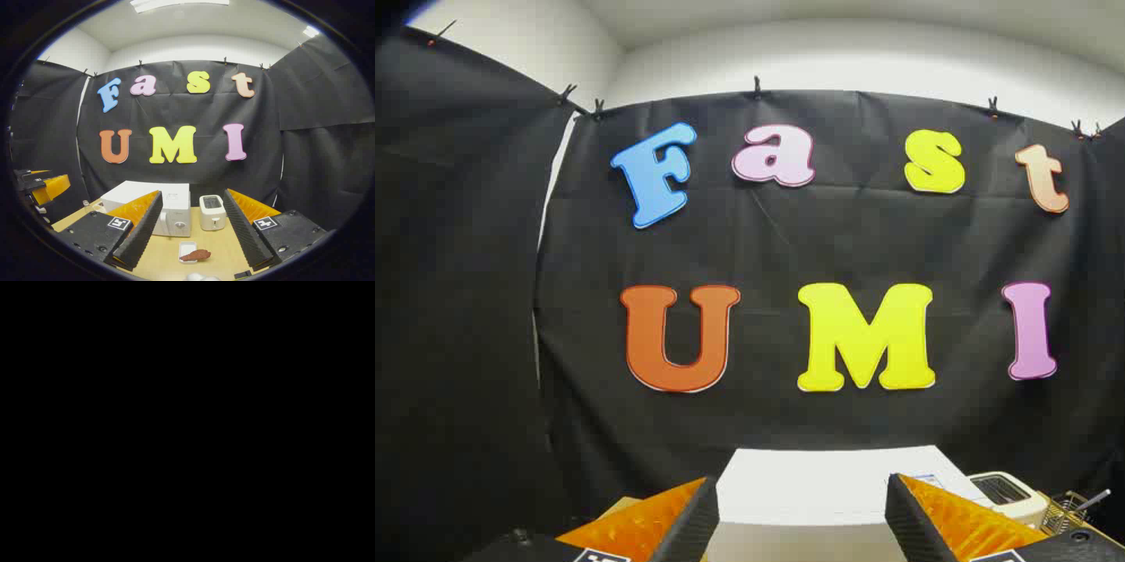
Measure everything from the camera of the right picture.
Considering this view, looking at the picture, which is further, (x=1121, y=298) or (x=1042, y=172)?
(x=1042, y=172)

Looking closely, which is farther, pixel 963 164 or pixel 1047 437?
pixel 963 164

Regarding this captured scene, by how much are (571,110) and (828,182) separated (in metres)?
0.872

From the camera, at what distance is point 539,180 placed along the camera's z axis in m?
0.871

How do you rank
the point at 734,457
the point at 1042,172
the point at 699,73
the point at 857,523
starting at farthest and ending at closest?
the point at 699,73
the point at 1042,172
the point at 734,457
the point at 857,523

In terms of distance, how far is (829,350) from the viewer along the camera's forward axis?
0.822m

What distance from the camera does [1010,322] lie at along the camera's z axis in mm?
746

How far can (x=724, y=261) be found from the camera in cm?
89.6

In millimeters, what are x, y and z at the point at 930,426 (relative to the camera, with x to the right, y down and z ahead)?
(438, 407, 743)

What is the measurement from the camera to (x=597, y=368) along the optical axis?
84.6 centimetres

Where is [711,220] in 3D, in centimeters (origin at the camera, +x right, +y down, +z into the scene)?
(-10.5, -17.7, 92.3)

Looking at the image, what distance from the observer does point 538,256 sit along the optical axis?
2.923 feet

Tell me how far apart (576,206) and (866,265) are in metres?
0.821

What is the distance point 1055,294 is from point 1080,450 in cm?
55.3

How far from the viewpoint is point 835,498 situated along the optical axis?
1.286 feet

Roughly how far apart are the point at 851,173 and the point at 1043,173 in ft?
2.117

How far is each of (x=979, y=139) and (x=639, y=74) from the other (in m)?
1.188

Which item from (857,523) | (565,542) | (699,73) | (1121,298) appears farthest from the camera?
(699,73)

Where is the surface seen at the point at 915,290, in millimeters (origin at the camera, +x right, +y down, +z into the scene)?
(409, 22, 826)

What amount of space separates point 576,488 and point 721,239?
898 mm

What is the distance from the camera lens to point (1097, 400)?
2.023 feet

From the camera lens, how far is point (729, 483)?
45.7 centimetres

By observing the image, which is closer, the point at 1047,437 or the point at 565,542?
the point at 565,542
